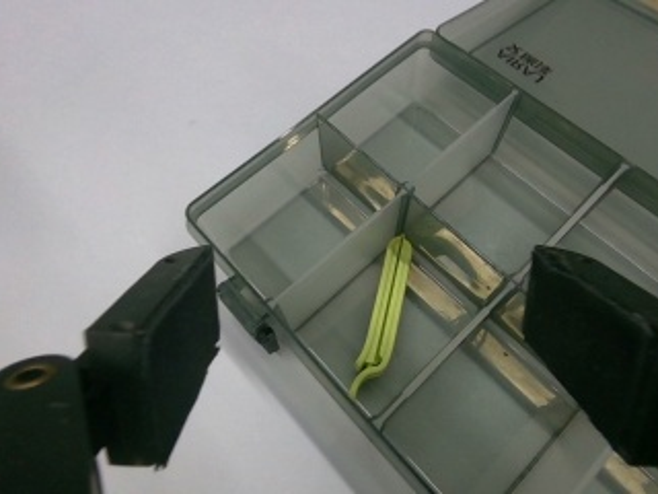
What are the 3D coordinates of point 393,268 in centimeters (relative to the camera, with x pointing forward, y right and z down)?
(18.3, 2.7, 0.9)

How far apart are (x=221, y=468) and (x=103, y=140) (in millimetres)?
168

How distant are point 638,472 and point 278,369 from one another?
0.132m

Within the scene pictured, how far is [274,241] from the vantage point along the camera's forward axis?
19.8 centimetres

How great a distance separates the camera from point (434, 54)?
7.67 inches

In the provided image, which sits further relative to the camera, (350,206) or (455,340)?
(350,206)

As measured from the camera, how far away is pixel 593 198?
0.153 metres

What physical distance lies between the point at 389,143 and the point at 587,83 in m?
0.101

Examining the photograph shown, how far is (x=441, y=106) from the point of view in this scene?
0.726ft

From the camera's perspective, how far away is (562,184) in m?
0.197

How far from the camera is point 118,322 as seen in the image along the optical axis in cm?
6.6

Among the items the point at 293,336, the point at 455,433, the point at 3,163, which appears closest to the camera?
the point at 293,336

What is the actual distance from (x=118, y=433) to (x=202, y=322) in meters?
0.025

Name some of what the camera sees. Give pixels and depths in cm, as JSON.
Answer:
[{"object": "box", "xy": [332, 186], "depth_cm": 20.7}]

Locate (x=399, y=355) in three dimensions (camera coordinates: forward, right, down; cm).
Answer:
(17.5, 2.8, 4.2)

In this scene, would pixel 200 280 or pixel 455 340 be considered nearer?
pixel 200 280

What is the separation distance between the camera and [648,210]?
0.538 ft

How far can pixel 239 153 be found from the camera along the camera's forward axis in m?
0.220
